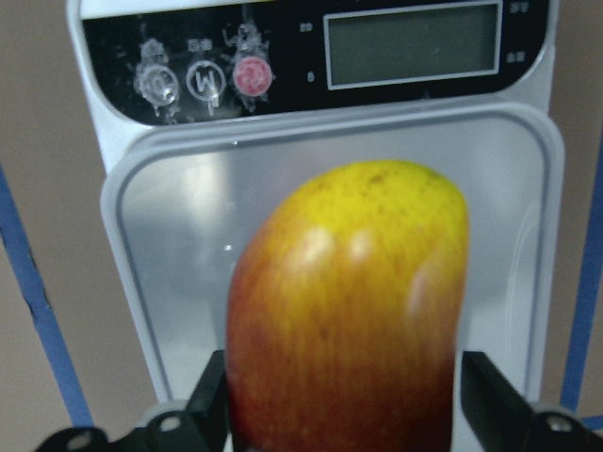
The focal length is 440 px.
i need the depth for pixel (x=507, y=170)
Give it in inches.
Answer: 6.7
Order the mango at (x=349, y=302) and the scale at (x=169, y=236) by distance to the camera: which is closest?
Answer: mango
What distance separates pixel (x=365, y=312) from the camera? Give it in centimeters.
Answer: 12.1
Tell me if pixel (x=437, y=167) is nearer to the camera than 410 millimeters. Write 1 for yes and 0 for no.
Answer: 1
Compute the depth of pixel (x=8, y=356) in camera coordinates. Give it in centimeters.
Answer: 20.7
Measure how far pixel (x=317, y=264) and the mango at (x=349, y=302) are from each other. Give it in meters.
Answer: 0.014
